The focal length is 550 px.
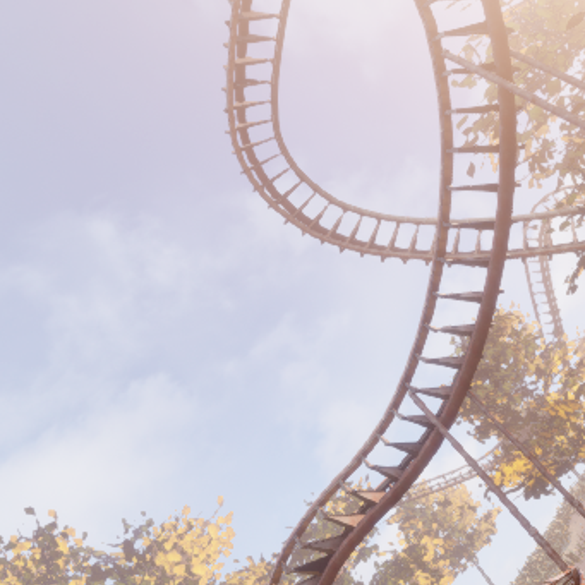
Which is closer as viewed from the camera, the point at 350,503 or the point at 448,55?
the point at 448,55

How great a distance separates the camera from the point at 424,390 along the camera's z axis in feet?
43.8

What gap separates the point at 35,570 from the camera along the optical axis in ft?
195

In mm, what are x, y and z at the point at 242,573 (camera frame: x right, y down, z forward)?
(-4361, 28431, 59408)

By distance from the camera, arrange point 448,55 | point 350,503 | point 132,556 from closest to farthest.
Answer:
point 448,55, point 350,503, point 132,556

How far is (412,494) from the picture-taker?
207 ft

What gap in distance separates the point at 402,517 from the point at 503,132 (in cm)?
5895

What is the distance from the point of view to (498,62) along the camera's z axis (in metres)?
11.0

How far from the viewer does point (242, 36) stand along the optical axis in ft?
66.5

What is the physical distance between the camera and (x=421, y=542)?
1968 inches

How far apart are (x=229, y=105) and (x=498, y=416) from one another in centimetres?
2659

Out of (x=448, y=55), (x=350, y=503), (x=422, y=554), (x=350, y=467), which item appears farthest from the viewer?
(x=350, y=503)

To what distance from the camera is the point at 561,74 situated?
11.0m

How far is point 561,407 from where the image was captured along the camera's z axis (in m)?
28.0

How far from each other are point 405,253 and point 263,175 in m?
7.07

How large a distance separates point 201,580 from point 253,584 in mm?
5367

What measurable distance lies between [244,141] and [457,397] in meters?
14.4

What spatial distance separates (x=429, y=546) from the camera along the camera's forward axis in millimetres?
49586

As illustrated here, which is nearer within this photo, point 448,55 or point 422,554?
point 448,55

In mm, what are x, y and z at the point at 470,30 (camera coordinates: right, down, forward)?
(3869, -5655, 10984)

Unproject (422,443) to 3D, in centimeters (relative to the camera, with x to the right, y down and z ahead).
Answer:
(360, 398, 1458)

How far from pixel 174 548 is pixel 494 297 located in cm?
5665

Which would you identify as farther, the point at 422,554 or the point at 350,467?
the point at 422,554
